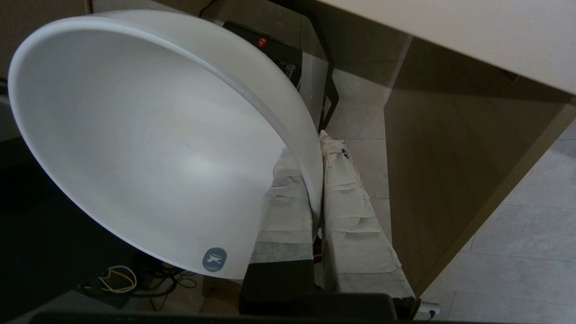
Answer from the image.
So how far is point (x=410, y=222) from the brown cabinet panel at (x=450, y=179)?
The distance of point (x=410, y=222) from the brown cabinet panel at (x=450, y=179) is about 13.1 cm.

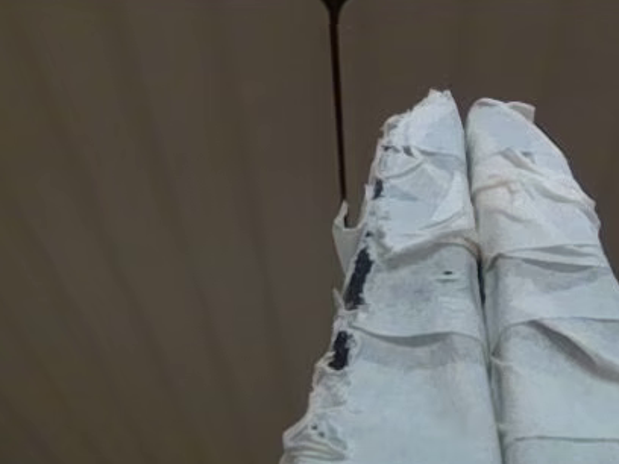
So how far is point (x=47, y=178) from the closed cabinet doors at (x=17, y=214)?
The distance of point (x=47, y=178) from the closed cabinet doors at (x=17, y=214) is about 4.3 cm.

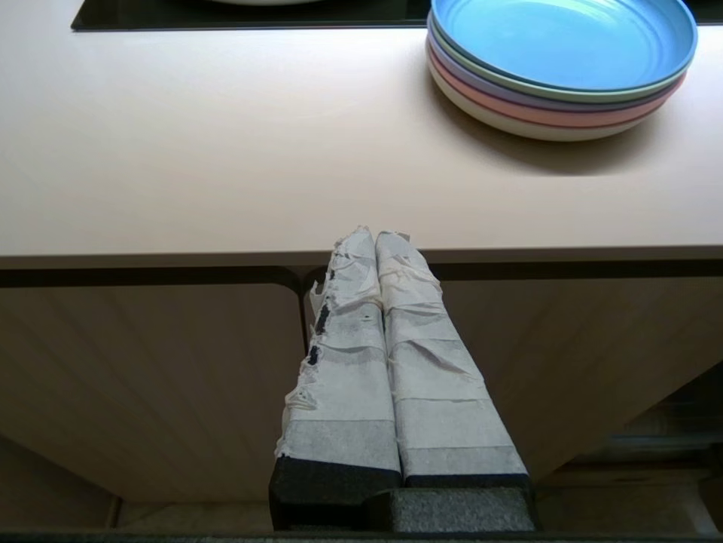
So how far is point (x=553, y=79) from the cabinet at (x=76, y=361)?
The distance of point (x=553, y=79) from the cabinet at (x=76, y=361) is about 47.2 cm.

